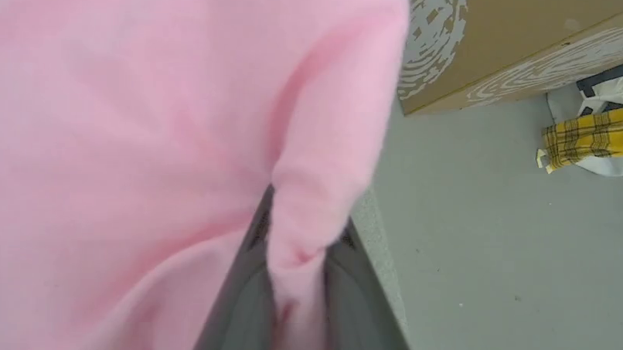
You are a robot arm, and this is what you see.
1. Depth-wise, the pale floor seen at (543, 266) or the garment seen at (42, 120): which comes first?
That's the garment.
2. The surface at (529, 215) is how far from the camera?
88 cm from the camera.
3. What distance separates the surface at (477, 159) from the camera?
83 cm or so.
